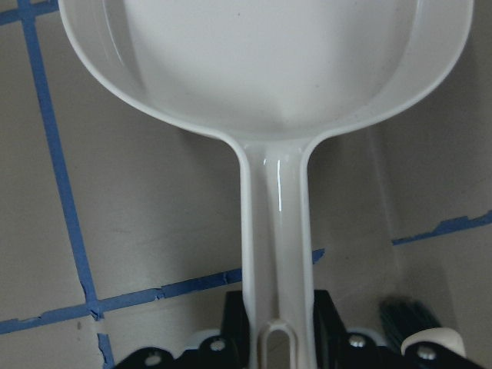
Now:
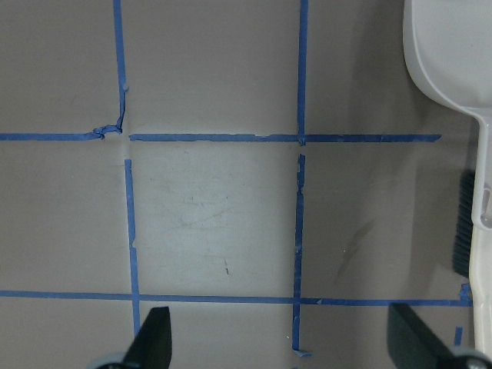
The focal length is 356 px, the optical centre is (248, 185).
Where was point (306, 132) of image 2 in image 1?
[100, 297]
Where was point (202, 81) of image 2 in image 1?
out of view
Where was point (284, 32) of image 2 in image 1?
[22, 149]
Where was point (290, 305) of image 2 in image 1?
out of view
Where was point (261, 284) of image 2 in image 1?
out of view
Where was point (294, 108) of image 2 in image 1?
[69, 263]
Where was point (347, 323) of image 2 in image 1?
out of view
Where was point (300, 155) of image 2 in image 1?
[101, 336]
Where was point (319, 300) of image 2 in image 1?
out of view
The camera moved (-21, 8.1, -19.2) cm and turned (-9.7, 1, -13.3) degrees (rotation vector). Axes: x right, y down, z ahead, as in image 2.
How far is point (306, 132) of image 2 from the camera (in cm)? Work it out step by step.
Match in image 1: (100, 297)
Lens distortion: small
With the camera's turn undone = (100, 297) rotated by (9.7, -1, 13.3) degrees = (83, 198)
Shift in x = 83 - 306 = -223 px
Pixels from centre = 83 - 248 = -165 px
Depth = (focal length · move right - pixels from centre · move ahead) / shift = (356 · (-21) - (-165) · (-19.2)) / (-223) = (-7476 - 3168) / (-223) = -10644 / (-223) = 47.7 cm
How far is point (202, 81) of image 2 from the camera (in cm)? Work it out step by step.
Match in image 1: out of view, so can't triangulate
Depth by eye ≈ 46.8 cm
